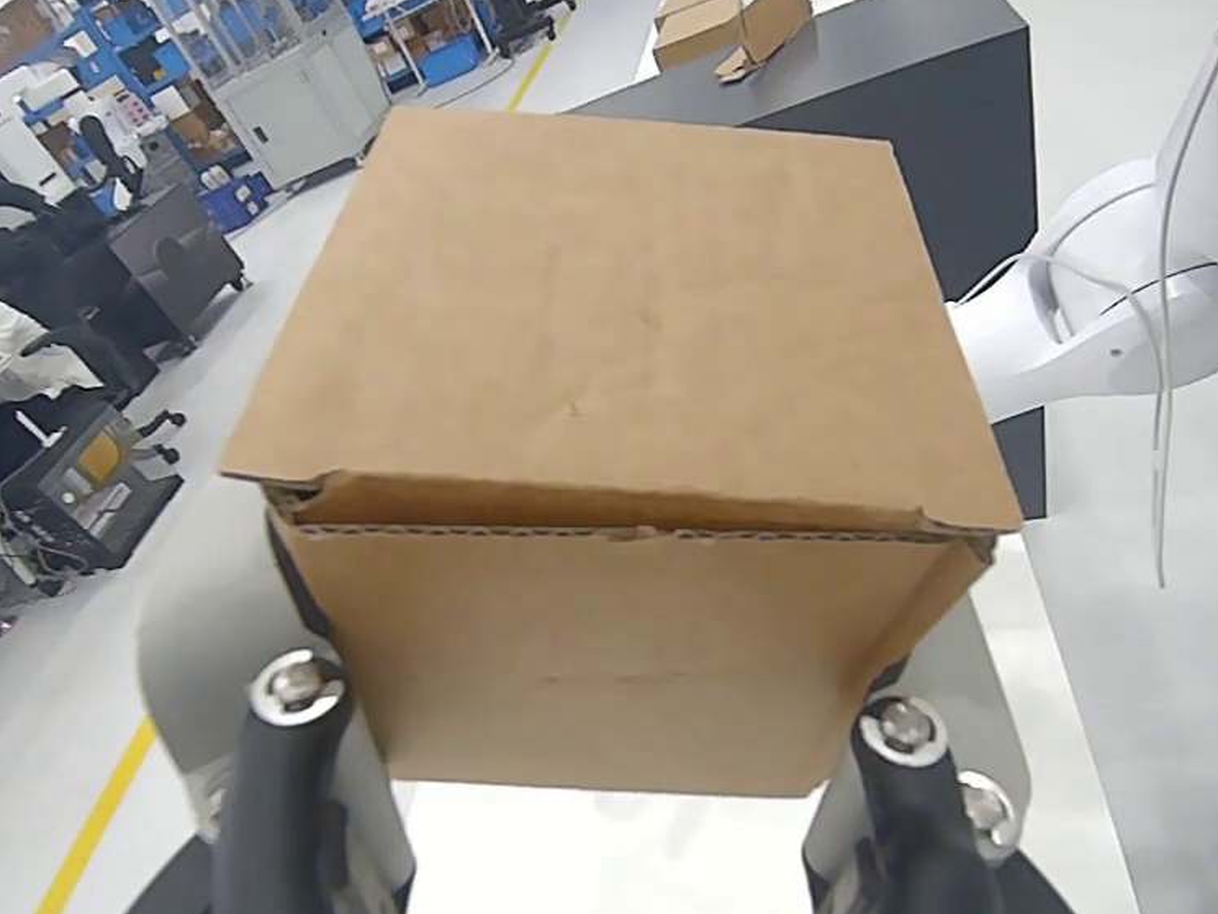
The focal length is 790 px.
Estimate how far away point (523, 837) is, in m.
0.700
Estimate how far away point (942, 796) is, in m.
0.084
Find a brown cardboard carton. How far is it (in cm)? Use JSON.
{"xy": [622, 452], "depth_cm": 8.2}
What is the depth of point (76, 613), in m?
2.768
